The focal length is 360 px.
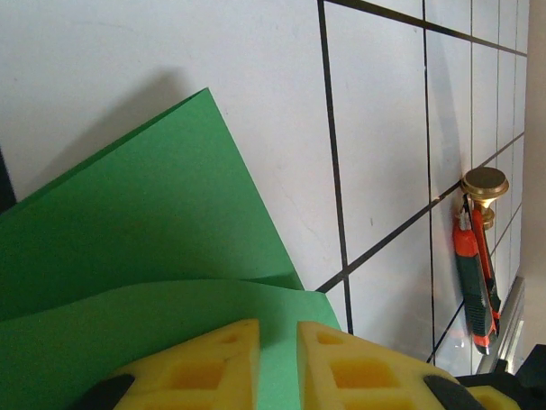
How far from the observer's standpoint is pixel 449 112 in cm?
23.1

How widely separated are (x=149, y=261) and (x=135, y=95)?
34 mm

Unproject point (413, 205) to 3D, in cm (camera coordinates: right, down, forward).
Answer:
(7.5, 0.0, 19.1)

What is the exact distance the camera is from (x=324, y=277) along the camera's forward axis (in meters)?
0.129

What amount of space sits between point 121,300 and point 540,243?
26.28 inches

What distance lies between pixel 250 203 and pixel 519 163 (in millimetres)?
515

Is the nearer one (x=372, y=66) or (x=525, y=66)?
(x=372, y=66)

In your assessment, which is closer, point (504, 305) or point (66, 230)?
point (66, 230)

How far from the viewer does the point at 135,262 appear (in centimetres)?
7.0

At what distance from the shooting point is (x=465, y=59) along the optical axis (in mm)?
253

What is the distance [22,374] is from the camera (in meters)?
0.053

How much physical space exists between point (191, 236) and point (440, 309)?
216 millimetres

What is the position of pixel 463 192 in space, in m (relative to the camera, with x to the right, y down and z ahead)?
(0.141, -0.009, 0.264)

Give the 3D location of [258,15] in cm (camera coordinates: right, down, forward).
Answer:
(-0.4, -5.2, 9.7)

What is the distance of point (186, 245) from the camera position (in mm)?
80

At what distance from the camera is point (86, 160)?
6.6 cm

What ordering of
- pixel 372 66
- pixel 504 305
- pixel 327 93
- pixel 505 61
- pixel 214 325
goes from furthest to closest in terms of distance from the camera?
pixel 504 305
pixel 505 61
pixel 372 66
pixel 327 93
pixel 214 325

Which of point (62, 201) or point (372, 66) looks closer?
point (62, 201)

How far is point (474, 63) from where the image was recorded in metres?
0.273

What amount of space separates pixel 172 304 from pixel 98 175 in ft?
0.098

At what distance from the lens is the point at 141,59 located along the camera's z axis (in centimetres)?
7.3

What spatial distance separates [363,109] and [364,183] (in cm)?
3.0

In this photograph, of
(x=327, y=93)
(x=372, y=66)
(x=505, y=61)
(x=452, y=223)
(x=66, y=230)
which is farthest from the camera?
(x=505, y=61)
